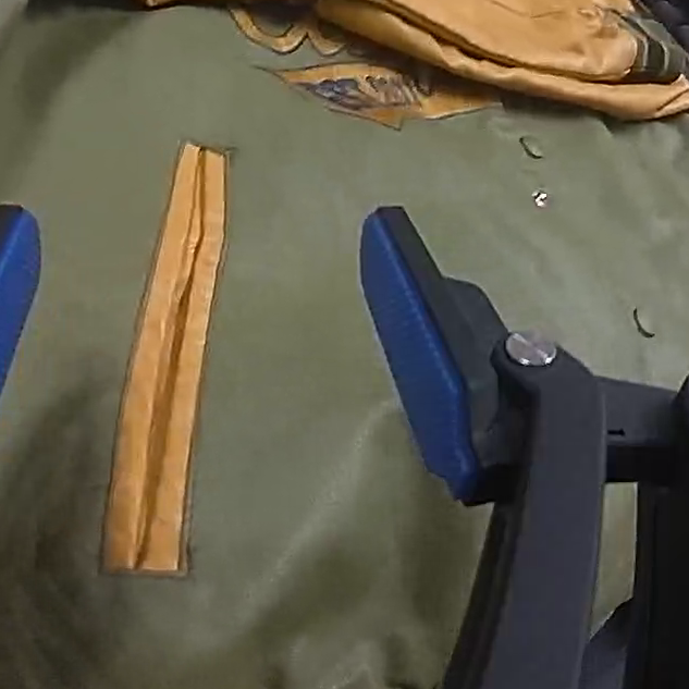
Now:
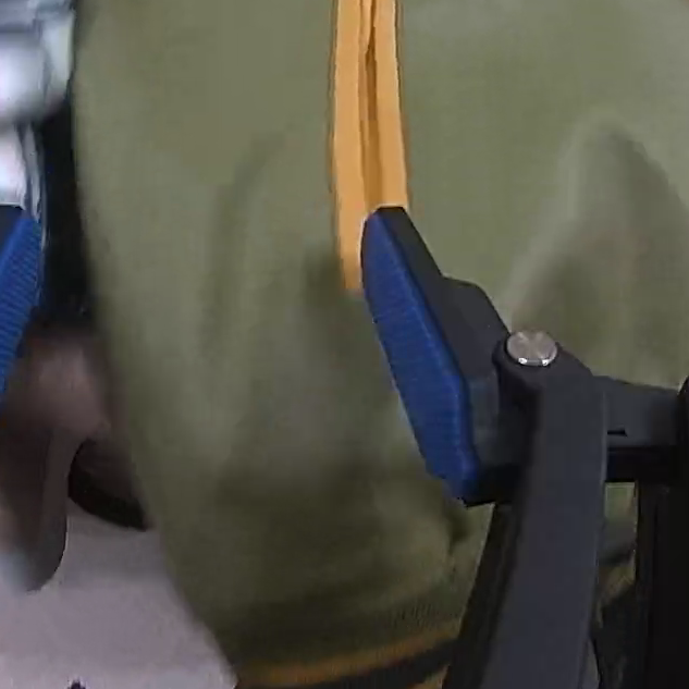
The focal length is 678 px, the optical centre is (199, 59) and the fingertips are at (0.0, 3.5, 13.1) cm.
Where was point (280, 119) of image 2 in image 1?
[82, 374]
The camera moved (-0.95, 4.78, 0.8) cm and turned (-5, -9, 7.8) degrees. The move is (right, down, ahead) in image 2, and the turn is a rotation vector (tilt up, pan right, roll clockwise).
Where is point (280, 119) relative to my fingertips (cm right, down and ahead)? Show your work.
Same point in image 1: (82, 374)
Lens distortion: too large to triangulate
Depth ≈ 15.0 cm
Right of the camera = (x − centre x) × depth ÷ focal length = (280 − 199) × 15.0 ÷ 678 = 1.8 cm
Down from the camera = (y − centre y) × depth ÷ focal length = (119 − 59) × 15.0 ÷ 678 = 1.3 cm
From the fingertips = (right, down, depth) − fingertips = (1.8, 1.3, 15.0) − (0.0, 3.5, 13.1) = (1.8, -2.2, 1.9) cm
Would closing now pinch that exact spot? no
